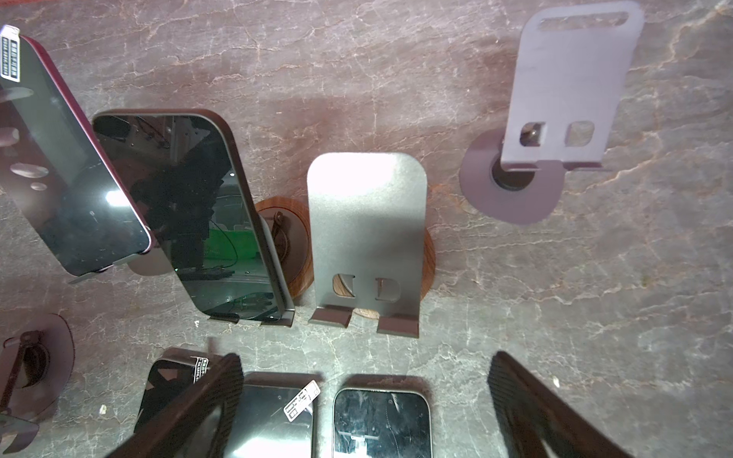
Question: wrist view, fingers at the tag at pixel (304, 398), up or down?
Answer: To face the tag at pixel (304, 398) head-on, the arm should shift in its camera frame down.

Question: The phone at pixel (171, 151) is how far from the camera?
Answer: The depth of the phone at pixel (171, 151) is 0.129 m.

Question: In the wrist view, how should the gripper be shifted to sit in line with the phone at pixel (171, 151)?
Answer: The gripper is lined up with the phone at pixel (171, 151) once it moves 0.093 m left and 0.059 m up.

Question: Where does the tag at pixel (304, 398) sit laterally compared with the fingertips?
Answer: Relative to the jaws, the side-to-side position of the tag at pixel (304, 398) is 0.042 m left.

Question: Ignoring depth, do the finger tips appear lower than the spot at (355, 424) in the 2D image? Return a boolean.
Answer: False.

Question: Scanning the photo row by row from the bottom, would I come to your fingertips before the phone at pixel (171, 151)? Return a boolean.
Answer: True.

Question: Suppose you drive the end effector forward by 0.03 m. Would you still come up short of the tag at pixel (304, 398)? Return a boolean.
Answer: True

